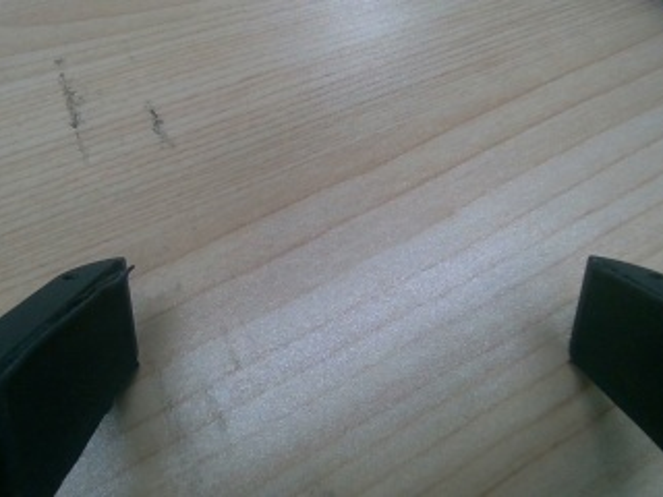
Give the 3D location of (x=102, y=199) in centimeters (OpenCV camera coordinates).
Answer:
(-5.8, -1.2, 11.1)

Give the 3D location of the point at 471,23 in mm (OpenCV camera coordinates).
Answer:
(44, -71, 145)

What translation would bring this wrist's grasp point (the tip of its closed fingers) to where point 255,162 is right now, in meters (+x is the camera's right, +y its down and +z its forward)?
(-0.023, -0.030, 0.004)

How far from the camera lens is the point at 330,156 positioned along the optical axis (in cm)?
12.0

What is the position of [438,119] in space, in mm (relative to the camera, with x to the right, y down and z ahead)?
(29, -36, 127)

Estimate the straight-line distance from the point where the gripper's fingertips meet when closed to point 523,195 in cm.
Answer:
5.0

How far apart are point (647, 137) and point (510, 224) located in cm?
5.1

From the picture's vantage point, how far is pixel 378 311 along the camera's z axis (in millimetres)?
102

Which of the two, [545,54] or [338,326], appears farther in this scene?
[545,54]

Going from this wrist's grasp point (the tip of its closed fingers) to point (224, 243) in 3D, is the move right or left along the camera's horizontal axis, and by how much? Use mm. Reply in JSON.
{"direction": "left", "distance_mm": 29}

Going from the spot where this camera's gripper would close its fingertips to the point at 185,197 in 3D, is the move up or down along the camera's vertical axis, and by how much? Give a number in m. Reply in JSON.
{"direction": "up", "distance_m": 0.020}

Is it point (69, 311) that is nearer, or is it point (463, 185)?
point (69, 311)

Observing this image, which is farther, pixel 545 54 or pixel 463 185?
pixel 545 54

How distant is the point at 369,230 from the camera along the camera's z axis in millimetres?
111

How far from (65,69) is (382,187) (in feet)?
0.334

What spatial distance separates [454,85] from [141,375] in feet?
0.372

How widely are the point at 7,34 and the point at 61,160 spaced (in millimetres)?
58

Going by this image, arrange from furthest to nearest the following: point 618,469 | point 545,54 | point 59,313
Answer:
1. point 545,54
2. point 618,469
3. point 59,313

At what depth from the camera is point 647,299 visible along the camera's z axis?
72mm

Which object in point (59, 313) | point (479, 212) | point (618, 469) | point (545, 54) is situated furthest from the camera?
point (545, 54)

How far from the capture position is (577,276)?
108mm

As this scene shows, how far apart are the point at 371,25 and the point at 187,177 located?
0.078m

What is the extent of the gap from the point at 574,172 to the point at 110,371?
0.118m

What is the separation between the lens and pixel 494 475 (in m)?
0.088

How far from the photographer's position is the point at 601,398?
0.095m

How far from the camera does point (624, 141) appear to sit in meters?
0.126

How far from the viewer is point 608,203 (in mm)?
117
